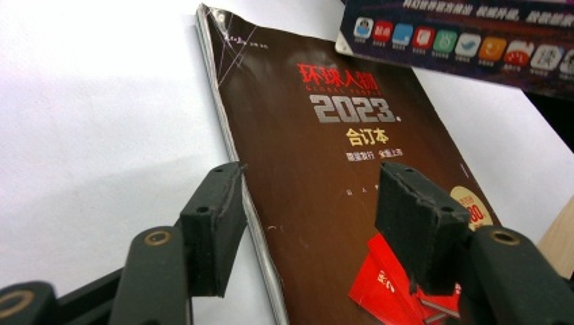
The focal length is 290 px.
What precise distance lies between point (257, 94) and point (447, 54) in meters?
0.138

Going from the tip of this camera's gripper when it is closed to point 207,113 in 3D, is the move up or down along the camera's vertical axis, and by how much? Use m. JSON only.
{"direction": "up", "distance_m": 0.035}

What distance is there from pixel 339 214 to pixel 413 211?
3.52 inches

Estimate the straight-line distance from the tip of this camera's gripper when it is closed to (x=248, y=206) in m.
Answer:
0.043

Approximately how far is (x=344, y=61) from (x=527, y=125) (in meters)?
0.304

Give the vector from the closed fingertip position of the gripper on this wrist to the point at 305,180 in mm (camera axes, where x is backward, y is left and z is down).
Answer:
(-55, -1, 3)

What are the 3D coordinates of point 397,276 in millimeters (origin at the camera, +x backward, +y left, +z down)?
(-165, -63, 65)

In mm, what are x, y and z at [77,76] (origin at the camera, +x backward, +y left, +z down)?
(-140, 100, -42)

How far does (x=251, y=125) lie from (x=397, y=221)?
0.103 m

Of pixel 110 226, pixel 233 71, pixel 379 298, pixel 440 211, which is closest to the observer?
pixel 440 211

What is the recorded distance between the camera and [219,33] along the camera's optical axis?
0.182 meters

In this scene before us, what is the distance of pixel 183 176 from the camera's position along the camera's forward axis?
0.466 ft

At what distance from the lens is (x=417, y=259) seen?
0.257ft

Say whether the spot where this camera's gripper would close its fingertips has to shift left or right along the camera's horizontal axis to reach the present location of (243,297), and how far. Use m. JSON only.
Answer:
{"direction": "left", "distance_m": 0.029}

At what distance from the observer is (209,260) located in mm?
70

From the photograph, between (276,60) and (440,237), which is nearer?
(440,237)

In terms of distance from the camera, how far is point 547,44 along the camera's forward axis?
17.5 centimetres

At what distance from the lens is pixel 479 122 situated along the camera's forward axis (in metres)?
0.321

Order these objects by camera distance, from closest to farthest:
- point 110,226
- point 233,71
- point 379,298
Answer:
point 110,226
point 379,298
point 233,71

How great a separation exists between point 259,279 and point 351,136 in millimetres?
115

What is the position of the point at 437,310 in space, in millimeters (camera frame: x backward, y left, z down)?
(-167, -87, 85)

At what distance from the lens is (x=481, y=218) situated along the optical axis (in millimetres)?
229

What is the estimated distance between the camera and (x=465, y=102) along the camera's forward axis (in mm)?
327

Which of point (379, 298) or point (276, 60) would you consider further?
point (276, 60)

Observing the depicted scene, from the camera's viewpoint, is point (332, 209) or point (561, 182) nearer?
point (332, 209)

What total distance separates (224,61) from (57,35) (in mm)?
83

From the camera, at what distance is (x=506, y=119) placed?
36.0cm
